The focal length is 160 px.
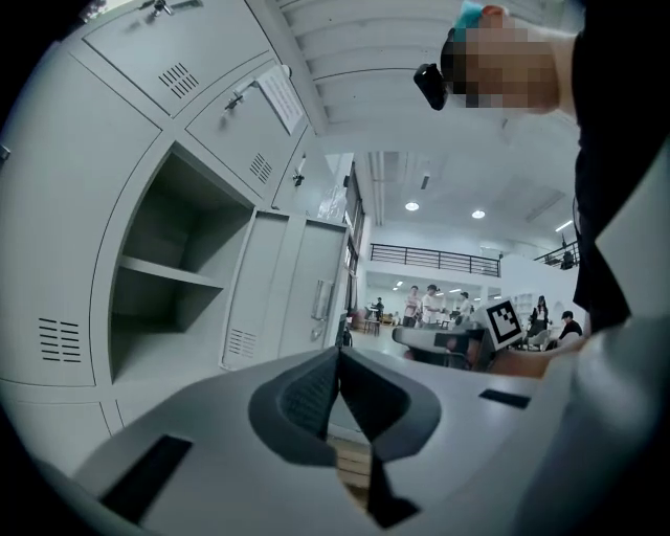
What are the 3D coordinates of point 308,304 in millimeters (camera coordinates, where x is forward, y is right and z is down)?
(365, -65, 84)

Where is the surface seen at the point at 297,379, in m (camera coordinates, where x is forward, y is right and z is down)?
(0.066, -0.018, 0.054)

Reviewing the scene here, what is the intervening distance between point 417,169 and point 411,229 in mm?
2233

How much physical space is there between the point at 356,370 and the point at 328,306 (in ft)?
0.912

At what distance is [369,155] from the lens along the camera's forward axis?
3659mm

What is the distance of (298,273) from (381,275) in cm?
508.4

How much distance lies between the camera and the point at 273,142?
1.246 feet

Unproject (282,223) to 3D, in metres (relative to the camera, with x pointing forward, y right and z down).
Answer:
(0.392, -0.140, -0.118)

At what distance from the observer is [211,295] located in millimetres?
383

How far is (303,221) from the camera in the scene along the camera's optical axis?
0.391m

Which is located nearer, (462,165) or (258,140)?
(258,140)

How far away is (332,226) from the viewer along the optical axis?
0.398 metres

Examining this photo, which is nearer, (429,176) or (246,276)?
(246,276)

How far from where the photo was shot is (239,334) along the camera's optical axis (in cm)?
34.5

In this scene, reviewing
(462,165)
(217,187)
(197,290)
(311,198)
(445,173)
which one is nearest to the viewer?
(217,187)

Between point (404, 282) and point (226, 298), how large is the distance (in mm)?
5296

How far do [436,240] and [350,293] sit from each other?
4490 mm

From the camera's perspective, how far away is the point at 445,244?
16.357 feet

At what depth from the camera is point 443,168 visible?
338.4 cm

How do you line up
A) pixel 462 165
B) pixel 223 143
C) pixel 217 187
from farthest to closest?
pixel 462 165 → pixel 217 187 → pixel 223 143

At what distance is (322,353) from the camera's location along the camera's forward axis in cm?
10.1

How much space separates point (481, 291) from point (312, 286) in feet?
20.435

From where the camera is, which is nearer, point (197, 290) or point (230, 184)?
point (230, 184)
